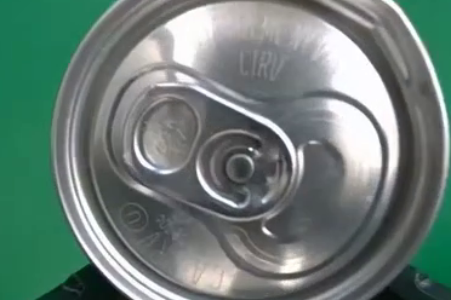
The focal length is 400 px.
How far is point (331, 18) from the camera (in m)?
0.062
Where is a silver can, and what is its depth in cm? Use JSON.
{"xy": [250, 125], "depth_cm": 6.5}
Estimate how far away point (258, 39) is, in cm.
6.4
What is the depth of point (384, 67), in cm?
6.2
